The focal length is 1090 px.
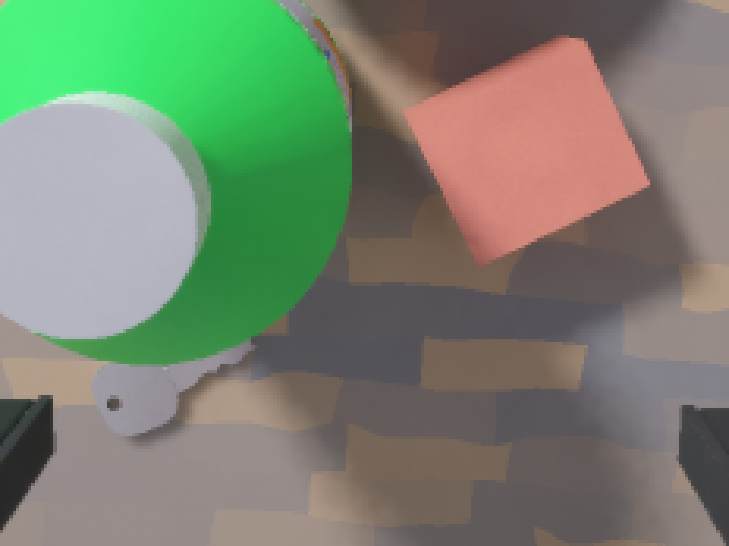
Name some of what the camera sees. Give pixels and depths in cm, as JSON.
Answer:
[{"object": "bottle", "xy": [124, 177], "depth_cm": 13.3}, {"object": "block", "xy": [526, 149], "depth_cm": 25.2}, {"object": "key", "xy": [152, 390], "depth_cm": 29.4}]

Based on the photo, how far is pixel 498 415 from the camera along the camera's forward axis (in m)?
0.301

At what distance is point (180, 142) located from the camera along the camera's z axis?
0.459ft

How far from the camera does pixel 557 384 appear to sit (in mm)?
299

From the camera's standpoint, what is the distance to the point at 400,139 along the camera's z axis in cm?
28.2
